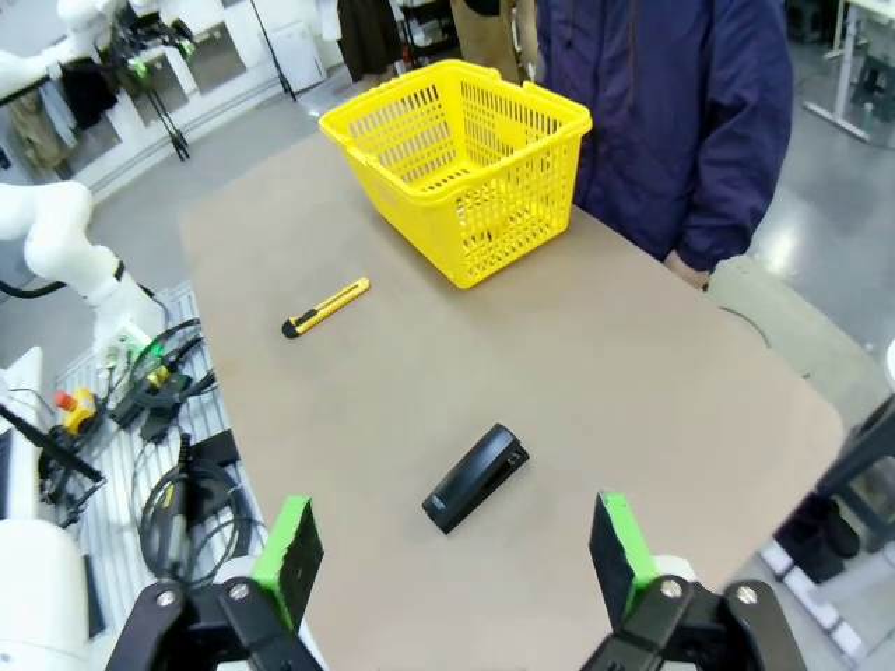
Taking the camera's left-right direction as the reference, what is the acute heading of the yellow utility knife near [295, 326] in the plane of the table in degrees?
33
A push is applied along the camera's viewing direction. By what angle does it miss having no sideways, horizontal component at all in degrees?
41
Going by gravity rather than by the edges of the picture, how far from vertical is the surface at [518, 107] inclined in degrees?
3
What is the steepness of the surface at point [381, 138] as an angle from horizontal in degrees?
84
